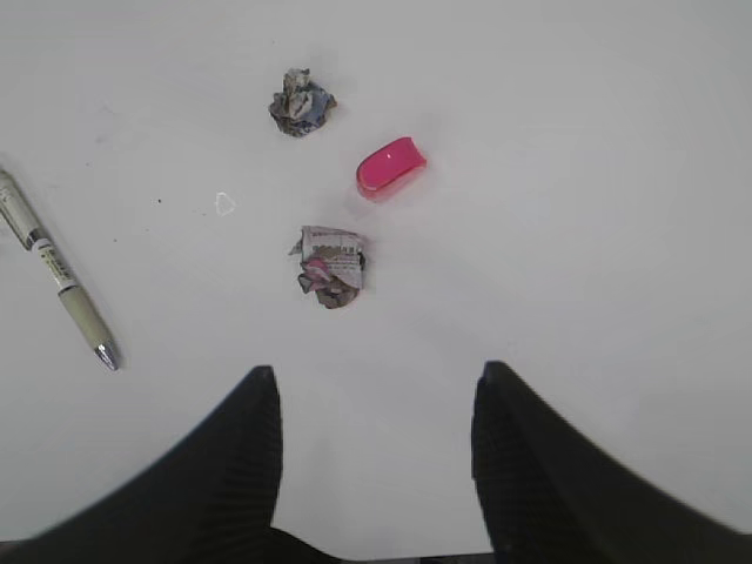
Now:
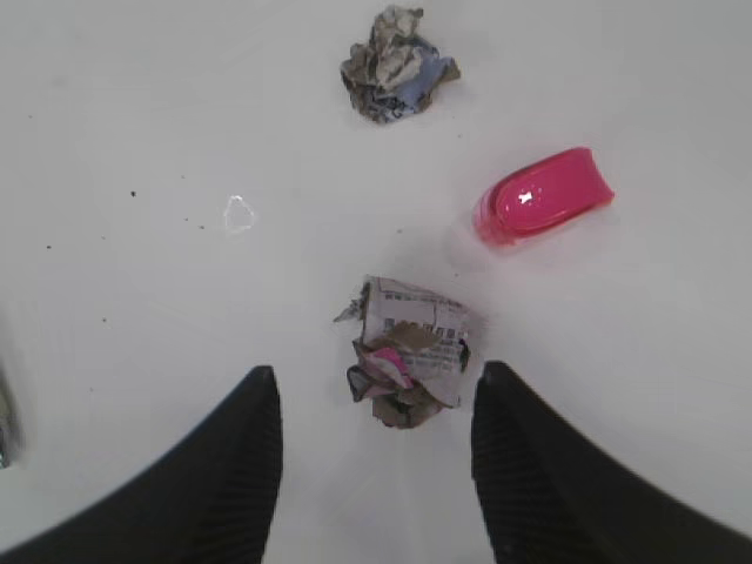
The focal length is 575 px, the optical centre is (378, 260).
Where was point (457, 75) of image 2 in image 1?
[335, 104]
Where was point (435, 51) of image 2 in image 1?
[322, 90]
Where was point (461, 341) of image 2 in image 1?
[358, 253]
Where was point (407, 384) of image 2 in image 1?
[330, 279]
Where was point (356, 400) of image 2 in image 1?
[305, 292]
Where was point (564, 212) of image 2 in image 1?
[395, 174]
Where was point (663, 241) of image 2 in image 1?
[465, 181]
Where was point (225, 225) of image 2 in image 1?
[216, 210]
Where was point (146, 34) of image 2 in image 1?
[148, 102]
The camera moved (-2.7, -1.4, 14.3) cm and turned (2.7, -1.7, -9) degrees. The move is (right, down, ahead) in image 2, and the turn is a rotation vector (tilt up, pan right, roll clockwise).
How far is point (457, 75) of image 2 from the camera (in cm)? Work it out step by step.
Same point in image 1: (335, 104)
Lens distortion: small
Corrected for the turn = (335, 104) rotated by (-2.7, 1.7, 9) degrees = (375, 129)
Shift in x = 375 - 457 = -82 px
Pixels from centre = 375 - 378 = -3 px
Depth = (focal length × move right - pixels from centre × move ahead) / shift = (575 × (-2.7) - (-3) × 14.3) / (-82) = (-1552.5 - (-42.9)) / (-82) = -1509.6 / (-82) = 18.4 cm
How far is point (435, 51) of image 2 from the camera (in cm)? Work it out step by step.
Same point in image 1: (322, 90)
Lens distortion: small
Corrected for the turn = (322, 90) rotated by (-2.7, 1.7, 9) degrees = (364, 114)
Shift in x = 364 - 435 = -71 px
Pixels from centre = 364 - 378 = -14 px
Depth = (focal length × move right - pixels from centre × move ahead) / shift = (575 × (-2.7) - (-14) × 14.3) / (-71) = (-1552.5 - (-200.2)) / (-71) = -1352.3 / (-71) = 19.0 cm
